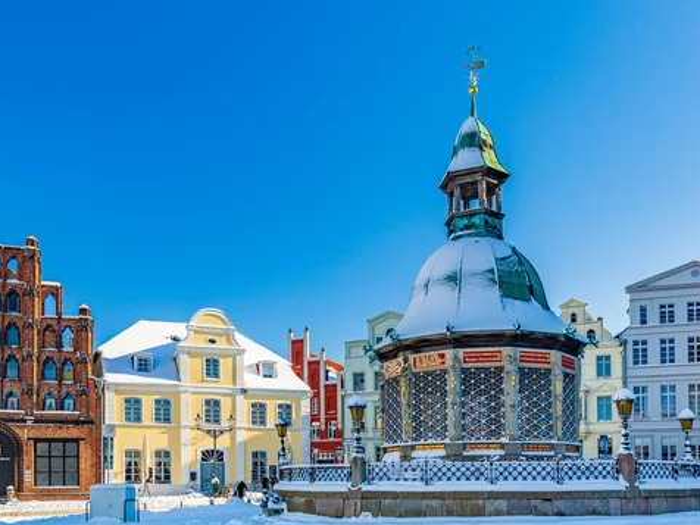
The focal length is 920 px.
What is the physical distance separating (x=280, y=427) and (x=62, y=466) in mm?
22388

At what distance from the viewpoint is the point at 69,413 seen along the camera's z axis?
47.7m

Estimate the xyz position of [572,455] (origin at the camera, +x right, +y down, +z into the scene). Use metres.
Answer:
(6.70, 5.80, 27.91)

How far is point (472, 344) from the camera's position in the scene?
2815cm

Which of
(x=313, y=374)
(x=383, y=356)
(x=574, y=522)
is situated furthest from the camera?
(x=313, y=374)

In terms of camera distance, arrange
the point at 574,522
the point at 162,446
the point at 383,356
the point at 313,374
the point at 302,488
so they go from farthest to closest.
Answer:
the point at 313,374
the point at 162,446
the point at 383,356
the point at 302,488
the point at 574,522

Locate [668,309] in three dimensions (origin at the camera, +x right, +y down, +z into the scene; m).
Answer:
(17.77, 2.63, 52.05)

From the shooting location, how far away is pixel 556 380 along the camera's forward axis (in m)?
28.6

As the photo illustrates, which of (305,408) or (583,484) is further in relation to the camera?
(305,408)

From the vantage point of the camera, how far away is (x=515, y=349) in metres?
28.0

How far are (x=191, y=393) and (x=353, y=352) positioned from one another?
12075 mm

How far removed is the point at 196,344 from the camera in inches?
2112

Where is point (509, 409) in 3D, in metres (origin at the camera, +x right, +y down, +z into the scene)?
(4.74, 4.37, 27.53)

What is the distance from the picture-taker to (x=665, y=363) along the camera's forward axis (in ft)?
170

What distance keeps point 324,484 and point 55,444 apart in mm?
26723

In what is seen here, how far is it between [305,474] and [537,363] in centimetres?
789

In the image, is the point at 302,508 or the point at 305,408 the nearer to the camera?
the point at 302,508

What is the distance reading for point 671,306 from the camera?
2047 inches

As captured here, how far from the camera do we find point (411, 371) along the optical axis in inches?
1152

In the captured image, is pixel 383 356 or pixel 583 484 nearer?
pixel 583 484

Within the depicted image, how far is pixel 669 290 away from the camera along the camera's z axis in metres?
51.9

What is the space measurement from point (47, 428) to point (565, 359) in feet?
95.2

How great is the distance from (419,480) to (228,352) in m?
32.5
